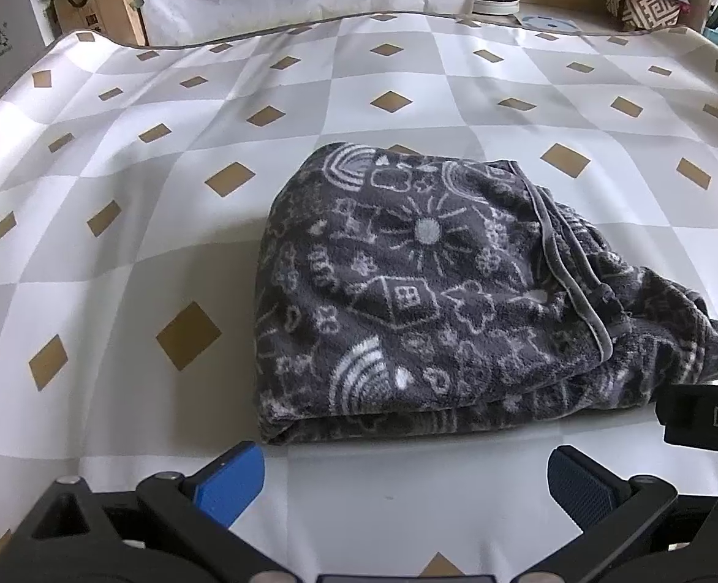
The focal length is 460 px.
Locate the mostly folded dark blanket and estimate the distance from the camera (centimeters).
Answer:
(451,302), 25.2 centimeters

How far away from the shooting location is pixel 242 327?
325mm

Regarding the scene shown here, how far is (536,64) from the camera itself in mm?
688

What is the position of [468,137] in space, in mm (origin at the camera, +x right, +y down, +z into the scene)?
(114, -167, 463)

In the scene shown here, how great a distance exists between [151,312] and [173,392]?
84 millimetres

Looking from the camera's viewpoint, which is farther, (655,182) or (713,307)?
(655,182)

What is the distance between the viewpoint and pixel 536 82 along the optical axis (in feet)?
2.070

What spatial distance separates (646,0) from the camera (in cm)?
131.0

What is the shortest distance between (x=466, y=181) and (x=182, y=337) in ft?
0.771

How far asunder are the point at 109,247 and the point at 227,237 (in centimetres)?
15.2

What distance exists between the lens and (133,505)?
0.281ft

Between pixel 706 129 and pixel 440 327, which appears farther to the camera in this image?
pixel 706 129

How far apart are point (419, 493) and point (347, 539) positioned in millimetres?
50

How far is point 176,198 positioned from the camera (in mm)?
442

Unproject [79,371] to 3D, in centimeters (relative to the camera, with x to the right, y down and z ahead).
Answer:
(-24.1, 6.0, 33.6)

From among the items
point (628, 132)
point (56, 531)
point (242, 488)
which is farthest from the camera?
point (628, 132)

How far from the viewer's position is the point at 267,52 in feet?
2.525

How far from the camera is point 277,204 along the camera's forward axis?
32.8 centimetres
